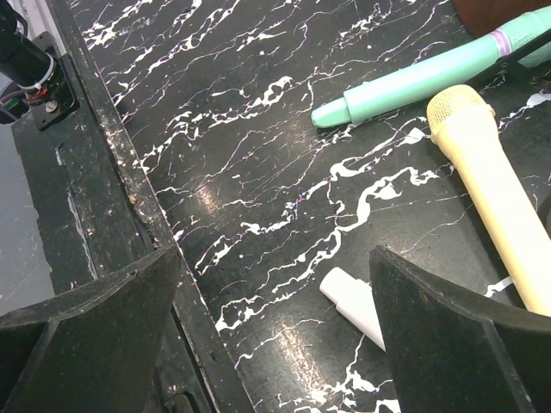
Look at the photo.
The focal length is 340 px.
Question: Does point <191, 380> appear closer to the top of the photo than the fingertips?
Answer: No.

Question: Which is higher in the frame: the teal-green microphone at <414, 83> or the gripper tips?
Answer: In the frame, the teal-green microphone at <414, 83> appears higher than the gripper tips.

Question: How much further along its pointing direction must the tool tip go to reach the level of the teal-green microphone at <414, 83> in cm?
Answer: I'd say 20.1 cm.

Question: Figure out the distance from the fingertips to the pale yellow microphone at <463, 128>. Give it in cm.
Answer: Around 20.4 cm to the pale yellow microphone at <463, 128>.

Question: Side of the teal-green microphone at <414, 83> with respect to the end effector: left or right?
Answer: Right for the teal-green microphone at <414, 83>.

